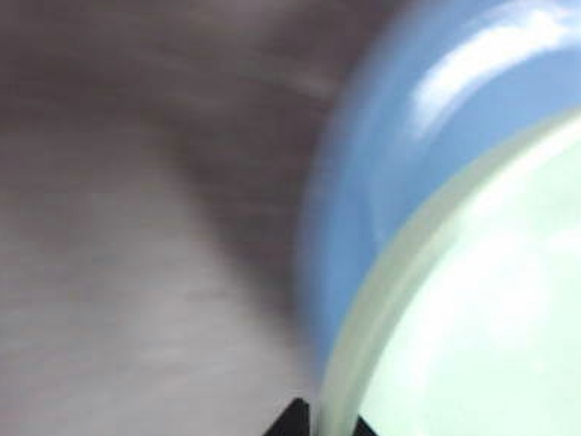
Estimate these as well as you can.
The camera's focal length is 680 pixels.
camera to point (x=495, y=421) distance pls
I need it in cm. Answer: It's 15.7 cm away.
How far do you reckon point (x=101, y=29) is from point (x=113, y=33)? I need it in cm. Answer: Roughly 0.3 cm in a straight line.
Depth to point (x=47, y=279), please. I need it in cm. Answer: Looks like 19.0 cm.
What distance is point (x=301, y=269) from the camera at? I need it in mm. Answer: I'd estimate 207 mm.
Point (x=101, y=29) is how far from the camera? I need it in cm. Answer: About 19.3 cm.
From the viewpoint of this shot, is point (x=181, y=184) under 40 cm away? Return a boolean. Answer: true
